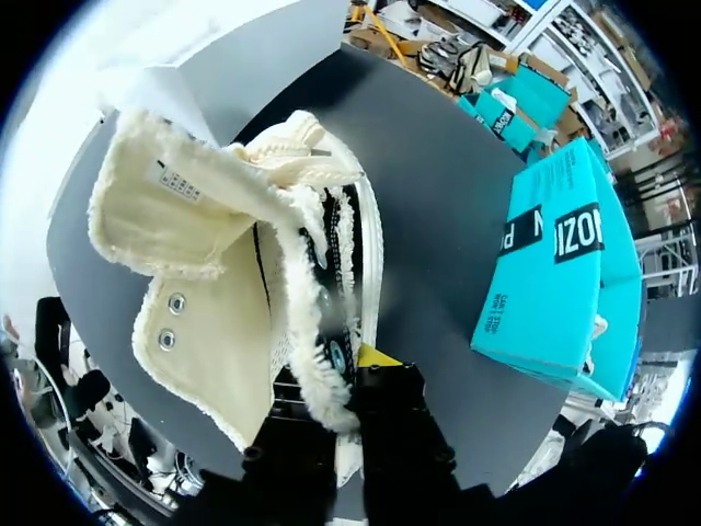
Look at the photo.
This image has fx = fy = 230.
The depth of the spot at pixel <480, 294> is 254 millimetres.
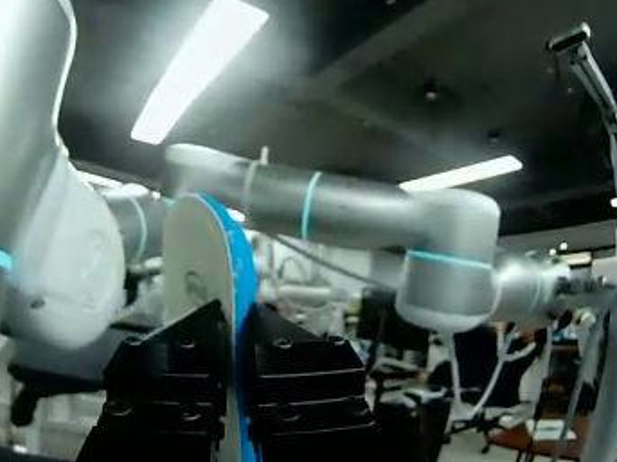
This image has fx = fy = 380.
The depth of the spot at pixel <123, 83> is 2837 millimetres.
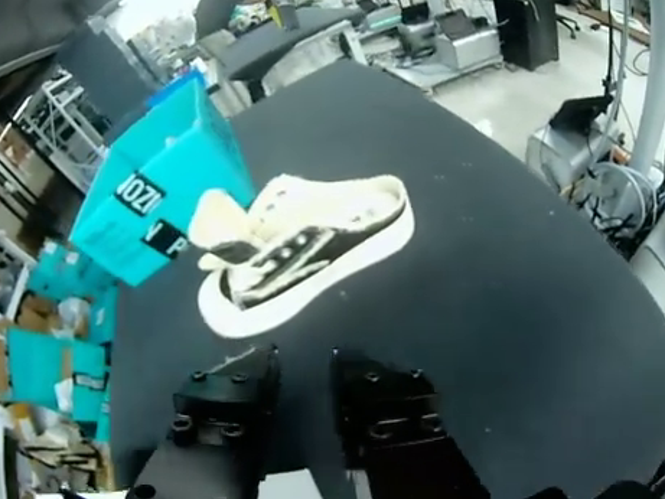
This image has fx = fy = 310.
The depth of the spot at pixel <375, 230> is 294 millimetres.
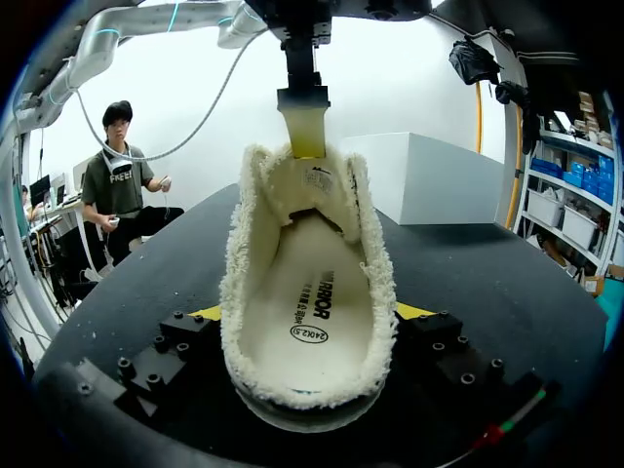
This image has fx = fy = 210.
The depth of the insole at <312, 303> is 101 millimetres.
